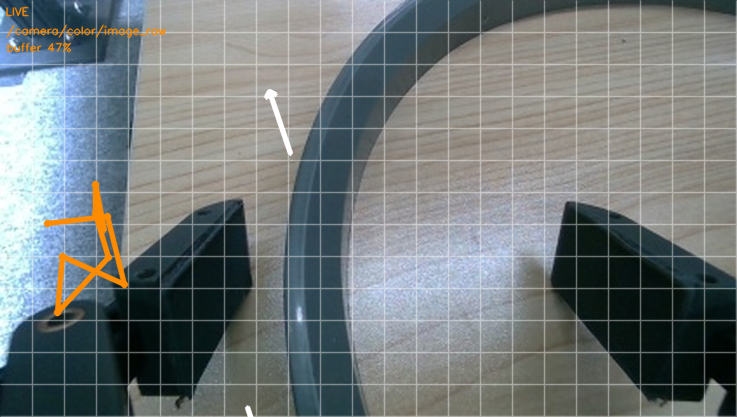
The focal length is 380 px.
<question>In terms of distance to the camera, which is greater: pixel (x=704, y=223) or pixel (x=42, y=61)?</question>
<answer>Pixel (x=42, y=61)</answer>
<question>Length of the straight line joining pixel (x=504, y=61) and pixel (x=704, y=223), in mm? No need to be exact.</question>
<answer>83 millimetres</answer>
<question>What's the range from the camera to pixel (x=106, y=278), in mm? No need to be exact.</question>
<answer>741 millimetres</answer>
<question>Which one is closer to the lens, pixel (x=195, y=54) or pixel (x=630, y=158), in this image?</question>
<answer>Pixel (x=630, y=158)</answer>
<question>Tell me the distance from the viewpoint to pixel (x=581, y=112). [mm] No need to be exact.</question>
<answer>130 millimetres</answer>
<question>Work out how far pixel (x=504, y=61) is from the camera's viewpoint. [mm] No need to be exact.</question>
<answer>141 millimetres</answer>
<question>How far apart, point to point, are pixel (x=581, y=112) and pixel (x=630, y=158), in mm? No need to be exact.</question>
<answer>22 millimetres</answer>
